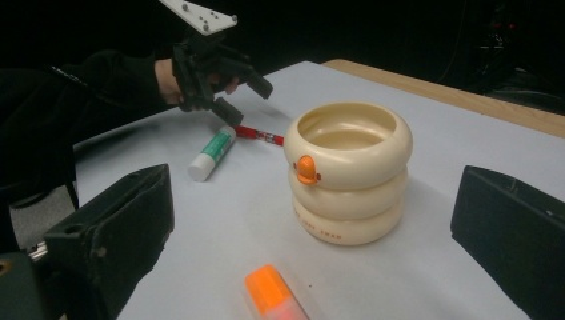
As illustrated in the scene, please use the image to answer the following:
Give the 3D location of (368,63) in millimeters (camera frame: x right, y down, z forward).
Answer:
(476, -531, 1594)

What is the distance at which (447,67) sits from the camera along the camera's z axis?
1.411 m

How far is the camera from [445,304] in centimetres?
20.6

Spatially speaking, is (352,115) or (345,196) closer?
(345,196)

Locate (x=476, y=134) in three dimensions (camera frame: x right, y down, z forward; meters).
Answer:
(0.245, -0.032, 0.364)

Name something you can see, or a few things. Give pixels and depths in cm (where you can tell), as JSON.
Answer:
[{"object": "glue stick", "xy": [212, 154], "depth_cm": 36.8}, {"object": "pen", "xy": [260, 135], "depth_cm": 42.0}, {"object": "cream ring-shaped holder", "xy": [347, 171]}, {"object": "orange highlighter", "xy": [273, 294], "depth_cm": 21.3}]

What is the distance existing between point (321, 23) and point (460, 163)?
1.192 meters

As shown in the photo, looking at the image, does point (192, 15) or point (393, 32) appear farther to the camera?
point (393, 32)

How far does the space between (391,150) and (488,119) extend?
275 millimetres

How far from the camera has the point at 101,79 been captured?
0.387 meters

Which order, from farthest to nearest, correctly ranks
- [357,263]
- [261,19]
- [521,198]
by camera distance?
[261,19]
[357,263]
[521,198]

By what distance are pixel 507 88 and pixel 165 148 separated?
2011 millimetres

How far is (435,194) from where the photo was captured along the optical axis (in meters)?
0.292

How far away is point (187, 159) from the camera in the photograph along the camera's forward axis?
407 mm

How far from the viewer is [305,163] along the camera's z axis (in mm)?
209

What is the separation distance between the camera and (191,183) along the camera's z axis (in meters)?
0.360

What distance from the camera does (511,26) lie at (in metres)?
1.640

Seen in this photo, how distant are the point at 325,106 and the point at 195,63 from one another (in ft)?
0.641
